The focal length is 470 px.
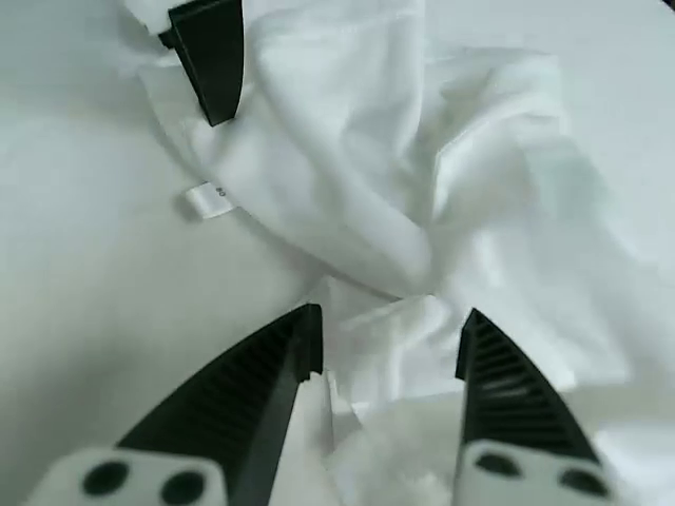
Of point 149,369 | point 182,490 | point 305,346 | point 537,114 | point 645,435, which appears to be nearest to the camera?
point 182,490

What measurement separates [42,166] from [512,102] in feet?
0.740

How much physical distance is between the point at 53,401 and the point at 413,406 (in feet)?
0.426

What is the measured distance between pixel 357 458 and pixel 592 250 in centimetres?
15.2

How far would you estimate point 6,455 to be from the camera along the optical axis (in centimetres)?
15.3

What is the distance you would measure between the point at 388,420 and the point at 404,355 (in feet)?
0.085

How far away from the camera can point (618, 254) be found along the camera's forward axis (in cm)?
23.9

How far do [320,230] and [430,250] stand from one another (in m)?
0.051

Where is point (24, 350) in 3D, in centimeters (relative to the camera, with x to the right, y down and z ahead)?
(-11.2, 3.4, 16.5)

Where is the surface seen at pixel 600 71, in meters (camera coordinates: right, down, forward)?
(0.151, -0.109, 0.285)

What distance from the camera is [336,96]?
23.3cm

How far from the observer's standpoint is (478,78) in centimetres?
25.9

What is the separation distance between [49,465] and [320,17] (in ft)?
0.751

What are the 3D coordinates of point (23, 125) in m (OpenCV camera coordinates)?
(-0.132, -0.052, 0.193)

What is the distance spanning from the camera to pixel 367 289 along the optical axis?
0.666ft

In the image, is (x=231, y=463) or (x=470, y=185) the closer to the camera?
(x=231, y=463)

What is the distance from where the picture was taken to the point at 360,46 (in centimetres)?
24.7

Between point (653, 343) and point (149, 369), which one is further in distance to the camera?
point (653, 343)

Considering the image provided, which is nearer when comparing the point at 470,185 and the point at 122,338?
the point at 122,338

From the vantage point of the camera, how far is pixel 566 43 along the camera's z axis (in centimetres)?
28.7

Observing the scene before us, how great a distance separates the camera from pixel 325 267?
202 millimetres

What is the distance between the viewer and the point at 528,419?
0.088 metres

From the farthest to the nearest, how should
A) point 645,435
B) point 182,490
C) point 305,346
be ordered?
1. point 645,435
2. point 305,346
3. point 182,490
